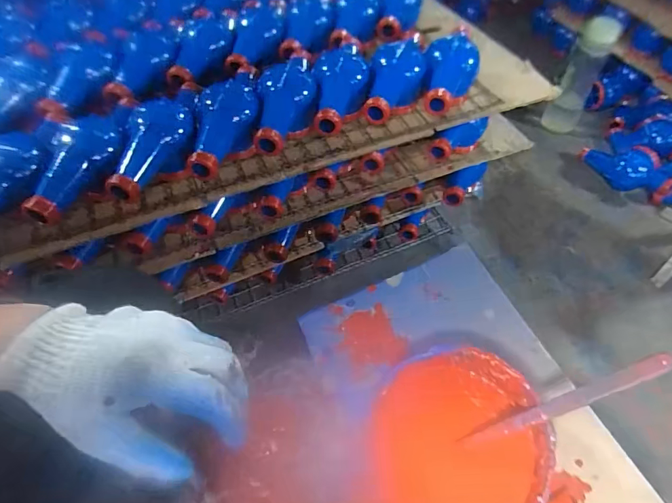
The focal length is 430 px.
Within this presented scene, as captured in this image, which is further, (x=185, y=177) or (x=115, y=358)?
(x=185, y=177)

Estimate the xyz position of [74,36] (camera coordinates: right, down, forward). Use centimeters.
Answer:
(-45.7, -37.6, 75.5)

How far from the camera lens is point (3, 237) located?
0.56m

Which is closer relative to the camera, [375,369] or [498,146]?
[375,369]

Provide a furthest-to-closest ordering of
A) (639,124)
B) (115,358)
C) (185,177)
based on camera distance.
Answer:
1. (639,124)
2. (185,177)
3. (115,358)

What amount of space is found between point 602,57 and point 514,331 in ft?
2.75

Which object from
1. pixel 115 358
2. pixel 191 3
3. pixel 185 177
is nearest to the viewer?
pixel 115 358

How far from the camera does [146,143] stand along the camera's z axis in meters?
0.58

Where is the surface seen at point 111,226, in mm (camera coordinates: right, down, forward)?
(-302, -33, 583)

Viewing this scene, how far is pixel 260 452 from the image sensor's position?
673mm

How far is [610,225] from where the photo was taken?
0.95 meters

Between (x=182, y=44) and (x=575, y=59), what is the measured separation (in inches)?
34.69

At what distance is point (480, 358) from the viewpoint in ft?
1.37

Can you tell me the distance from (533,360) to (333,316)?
239 millimetres

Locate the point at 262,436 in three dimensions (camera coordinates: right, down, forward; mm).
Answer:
(-116, 294, 684)

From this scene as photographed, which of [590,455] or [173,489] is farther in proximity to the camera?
[173,489]

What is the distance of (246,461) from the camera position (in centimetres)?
66.6

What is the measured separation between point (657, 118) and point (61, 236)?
50.27 inches

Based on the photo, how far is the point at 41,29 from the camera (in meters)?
0.78

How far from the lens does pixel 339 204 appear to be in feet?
2.41

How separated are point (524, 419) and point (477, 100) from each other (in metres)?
0.55

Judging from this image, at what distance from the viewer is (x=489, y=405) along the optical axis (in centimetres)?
45.3

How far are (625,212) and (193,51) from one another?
957 mm
